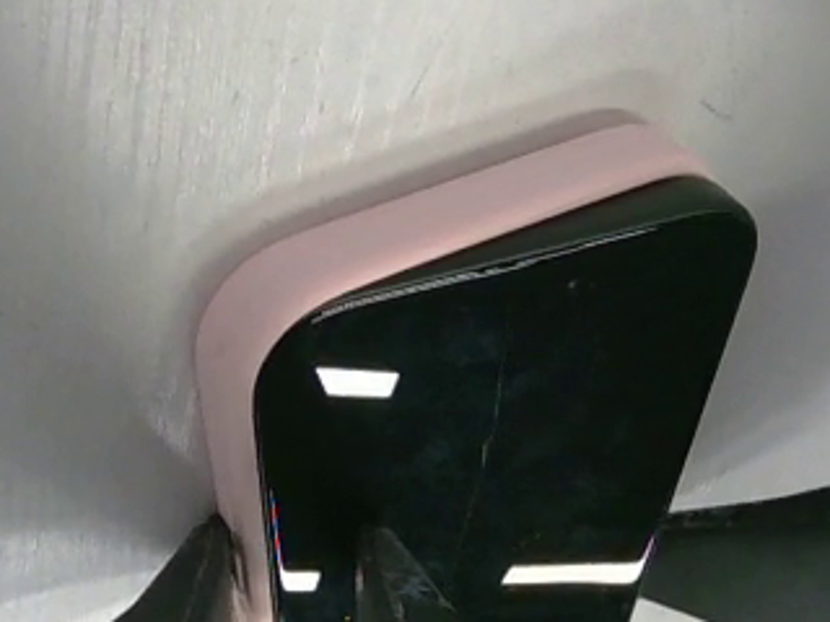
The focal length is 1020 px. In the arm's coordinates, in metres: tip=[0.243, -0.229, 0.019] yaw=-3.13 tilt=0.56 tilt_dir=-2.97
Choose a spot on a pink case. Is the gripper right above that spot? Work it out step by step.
Pink case: at (239, 327)
Where the gripper would land: (295, 548)
Gap right in the picture ≈ -0.005 m
Gap up in the picture ≈ 0.044 m
Picture right, in the arm's axes = (cos(yaw), sin(yaw)) = (cos(-3.13), sin(-3.13)) = (-1.000, -0.012)
Picture up, in the arm's axes = (-sin(yaw), cos(yaw)) = (0.012, -1.000)
Move = gap right × picture right + gap up × picture up = -0.005 × (-1.000, -0.012) + 0.044 × (0.012, -1.000) = (0.006, -0.044) m
Goal = tip + move = (0.243, -0.229) + (0.006, -0.044) = (0.249, -0.273) m
Length of the move = √(0.006² + (-0.044)²) = 0.044 m
Lined up (within 0.02 m)? 0.044 ≥ 0.02, so no
